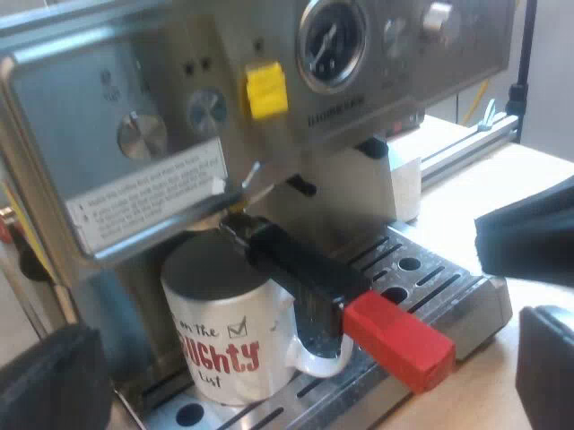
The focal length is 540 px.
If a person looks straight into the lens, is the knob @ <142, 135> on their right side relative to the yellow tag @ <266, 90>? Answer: Yes.
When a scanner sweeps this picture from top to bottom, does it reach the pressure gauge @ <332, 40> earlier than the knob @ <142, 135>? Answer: Yes.
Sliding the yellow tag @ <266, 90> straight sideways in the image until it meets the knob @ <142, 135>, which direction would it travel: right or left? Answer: Left.
